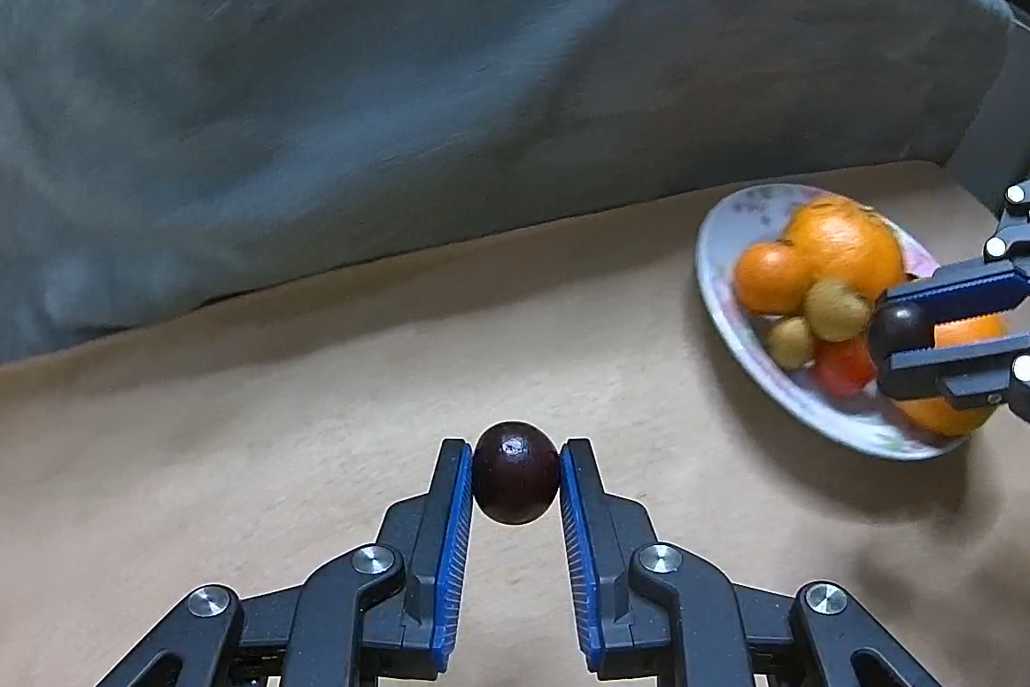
With respect to the camera, is the dark fruit at (515,460) moved farther or closer when it's brought to the flowered plate at (750,215)?
Options: closer | farther
farther
To reach the tan cloth at (243,440), does the dark fruit at (515,460) need to go left or right, judging by the image?
Options: left | right
left
Toward which side of the frame must the tan cloth at (243,440) be moved to get to the flowered plate at (750,215)? Say left or right.
Options: right | left
right
in the photo, does the tan cloth at (243,440) have to go down or up to get to the flowered plate at (750,215)?
Options: down | up
up
Would the gripper, opening to 30 mm, be too small for the dark fruit at (515,460)?
Options: Yes | No
No
For moving the dark fruit at (515,460) to the flowered plate at (750,215), state the direction in the image: up or down.
Options: down | up
up
